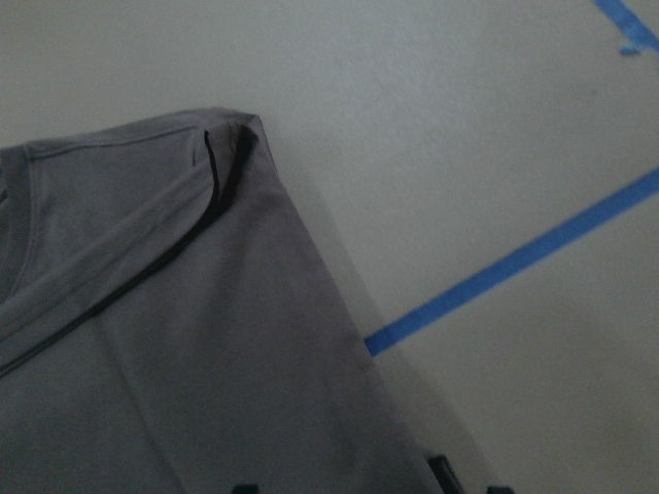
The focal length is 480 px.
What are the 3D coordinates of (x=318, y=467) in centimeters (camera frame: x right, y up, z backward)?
(-0.6, -10.5, -22.5)

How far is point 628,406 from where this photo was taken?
20.0cm

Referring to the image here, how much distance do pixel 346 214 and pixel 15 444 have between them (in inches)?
9.13

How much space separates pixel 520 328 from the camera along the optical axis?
8.56 inches

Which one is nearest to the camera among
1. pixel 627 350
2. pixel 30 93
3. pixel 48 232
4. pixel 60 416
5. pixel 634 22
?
pixel 627 350

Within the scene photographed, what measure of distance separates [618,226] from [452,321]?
8.6cm

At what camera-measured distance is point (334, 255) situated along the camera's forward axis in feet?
0.82

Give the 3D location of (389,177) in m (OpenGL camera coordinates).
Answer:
(0.031, 0.036, -0.250)

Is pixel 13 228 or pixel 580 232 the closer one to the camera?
pixel 580 232

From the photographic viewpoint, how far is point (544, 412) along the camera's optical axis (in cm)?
20.8

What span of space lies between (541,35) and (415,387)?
0.617ft

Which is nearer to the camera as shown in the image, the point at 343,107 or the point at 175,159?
the point at 343,107

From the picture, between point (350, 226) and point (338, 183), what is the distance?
2.5 centimetres

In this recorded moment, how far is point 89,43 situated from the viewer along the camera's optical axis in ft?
1.07

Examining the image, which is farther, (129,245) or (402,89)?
(129,245)

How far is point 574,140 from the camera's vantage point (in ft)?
0.75

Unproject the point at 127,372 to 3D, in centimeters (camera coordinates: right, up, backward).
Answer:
(-11.3, -7.0, -26.4)

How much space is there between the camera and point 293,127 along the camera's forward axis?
272mm

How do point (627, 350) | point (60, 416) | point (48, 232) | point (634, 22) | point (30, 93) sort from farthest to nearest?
point (30, 93) > point (48, 232) > point (60, 416) > point (634, 22) > point (627, 350)

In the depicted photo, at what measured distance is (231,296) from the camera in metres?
0.26

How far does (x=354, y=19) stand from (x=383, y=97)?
54 millimetres

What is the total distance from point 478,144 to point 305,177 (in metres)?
0.09

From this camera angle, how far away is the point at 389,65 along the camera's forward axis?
263mm
